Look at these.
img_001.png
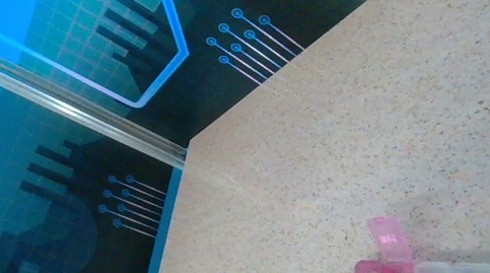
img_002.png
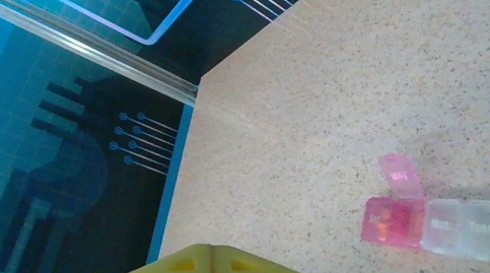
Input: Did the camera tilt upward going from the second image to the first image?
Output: yes
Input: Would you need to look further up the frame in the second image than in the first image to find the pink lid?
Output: yes
